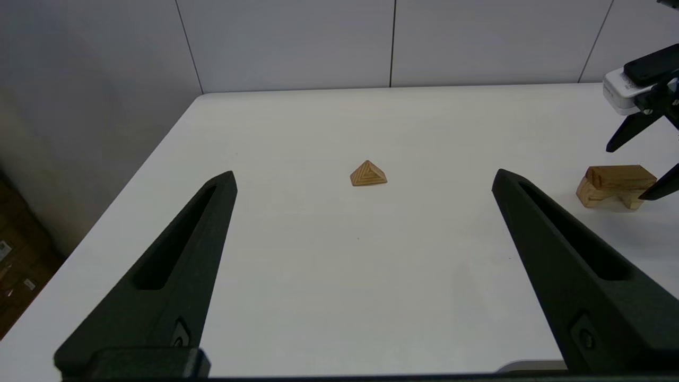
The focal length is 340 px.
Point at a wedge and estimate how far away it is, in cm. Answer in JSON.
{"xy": [368, 174], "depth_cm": 46.0}
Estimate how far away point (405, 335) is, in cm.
29.9
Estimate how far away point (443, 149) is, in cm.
52.4
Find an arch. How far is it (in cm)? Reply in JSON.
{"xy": [588, 194], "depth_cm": 40.9}
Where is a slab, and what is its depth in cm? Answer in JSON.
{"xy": [618, 176], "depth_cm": 39.1}
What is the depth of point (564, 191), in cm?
44.5
